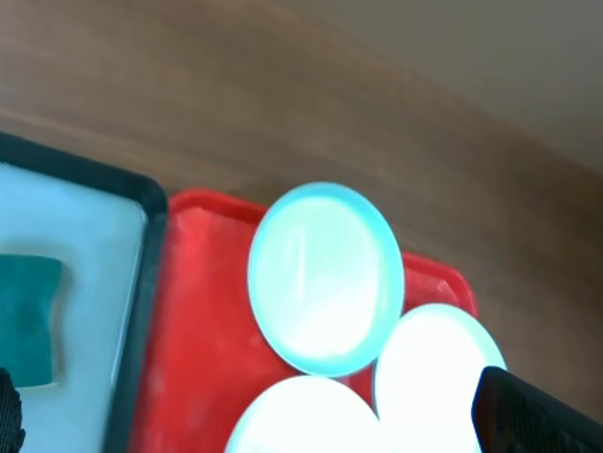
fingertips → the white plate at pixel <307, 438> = 351 millimeters
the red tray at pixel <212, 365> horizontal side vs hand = left
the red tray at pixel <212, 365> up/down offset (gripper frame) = 204 millimeters down
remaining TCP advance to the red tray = 230 millimeters
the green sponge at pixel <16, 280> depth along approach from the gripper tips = 193 millimeters
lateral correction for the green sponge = left
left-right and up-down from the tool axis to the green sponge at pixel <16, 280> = 157 millimeters left; 96 millimeters down
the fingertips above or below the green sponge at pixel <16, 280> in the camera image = below
